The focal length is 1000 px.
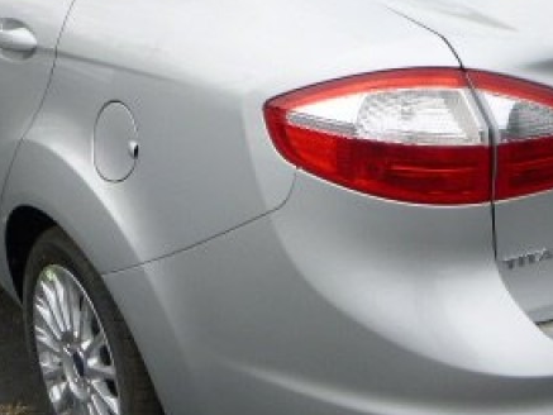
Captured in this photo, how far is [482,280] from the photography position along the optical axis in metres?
1.68

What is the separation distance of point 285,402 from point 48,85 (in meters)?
0.95

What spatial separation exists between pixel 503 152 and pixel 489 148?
0.09 feet

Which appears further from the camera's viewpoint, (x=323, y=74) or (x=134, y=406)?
(x=134, y=406)

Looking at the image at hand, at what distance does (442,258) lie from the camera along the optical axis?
5.46ft

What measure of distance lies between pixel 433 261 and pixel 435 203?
0.33 ft

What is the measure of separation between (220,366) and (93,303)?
1.44 feet

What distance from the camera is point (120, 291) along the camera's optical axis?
6.82ft

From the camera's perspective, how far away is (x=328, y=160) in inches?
66.1

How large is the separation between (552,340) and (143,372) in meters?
0.90

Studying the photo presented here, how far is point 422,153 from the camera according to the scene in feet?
5.34

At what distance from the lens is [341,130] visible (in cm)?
166

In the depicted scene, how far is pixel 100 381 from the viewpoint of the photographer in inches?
92.7

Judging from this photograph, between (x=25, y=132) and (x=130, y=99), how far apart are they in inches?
18.9

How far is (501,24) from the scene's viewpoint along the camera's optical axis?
1.74 meters

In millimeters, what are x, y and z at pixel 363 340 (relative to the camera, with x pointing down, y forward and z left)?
(223, 1695, -148)

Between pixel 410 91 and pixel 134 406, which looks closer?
pixel 410 91

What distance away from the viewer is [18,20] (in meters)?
2.44

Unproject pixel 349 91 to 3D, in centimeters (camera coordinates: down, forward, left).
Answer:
(-19, 167, -12)

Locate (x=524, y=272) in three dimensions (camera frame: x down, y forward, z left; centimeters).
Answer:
(11, 171, -43)
